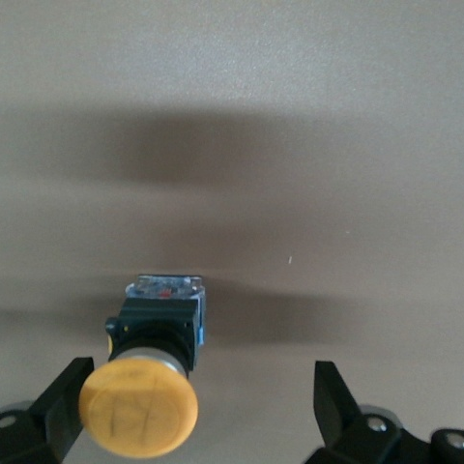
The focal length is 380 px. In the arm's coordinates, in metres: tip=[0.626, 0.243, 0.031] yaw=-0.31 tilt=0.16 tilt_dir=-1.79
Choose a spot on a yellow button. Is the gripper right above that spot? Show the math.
Yellow button: pixel (140, 410)
Where the gripper would land: (210, 327)
Offset right in the picture ≈ -0.019 m
Offset up in the picture ≈ 0.017 m, after correcting for the viewing angle (in raw pixels, the point is below the landing spot)
Picture right, in the arm's axes = (cos(yaw), sin(yaw)) = (cos(-0.31), sin(-0.31)) = (0.952, -0.305)
Picture up, in the arm's axes = (-sin(yaw), cos(yaw)) = (0.305, 0.952)
Move = offset right × picture right + offset up × picture up = -0.019 × (0.952, -0.305) + 0.017 × (0.305, 0.952) = (-0.013, 0.022) m
Target = tip + move = (0.626, 0.243) + (-0.013, 0.022) = (0.613, 0.265) m
Distance to move = √((-0.013)² + 0.022²) = 0.026 m
Lined up (within 0.02 m)? 0.026 ≥ 0.02, so no
